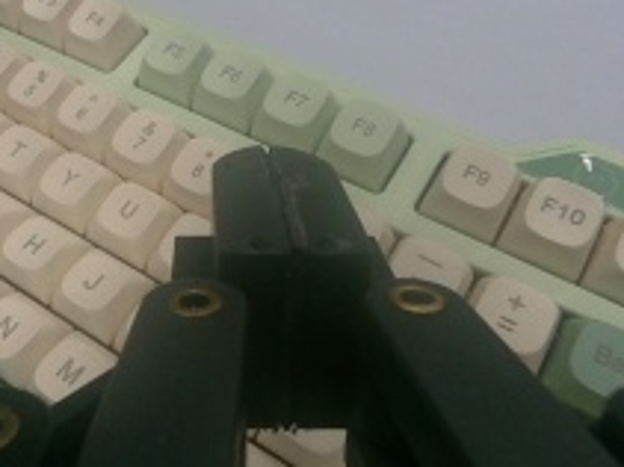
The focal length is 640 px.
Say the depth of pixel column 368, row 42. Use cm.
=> 22.9 cm, roughly.
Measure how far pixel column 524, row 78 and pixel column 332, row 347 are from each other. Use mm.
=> Close to 170 mm.
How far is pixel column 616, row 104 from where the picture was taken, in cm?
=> 21.7 cm.
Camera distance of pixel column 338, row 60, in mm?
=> Close to 224 mm.
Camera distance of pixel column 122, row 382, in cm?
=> About 5.9 cm from the camera.
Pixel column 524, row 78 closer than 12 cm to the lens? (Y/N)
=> N
